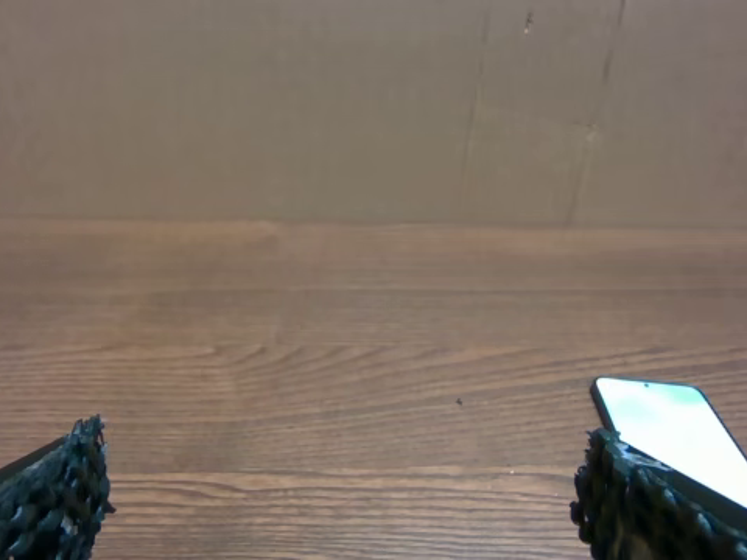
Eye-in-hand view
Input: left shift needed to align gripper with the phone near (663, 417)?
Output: no
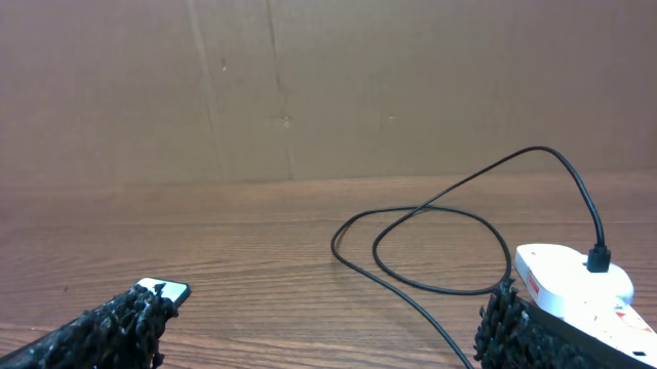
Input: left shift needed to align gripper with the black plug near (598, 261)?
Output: no
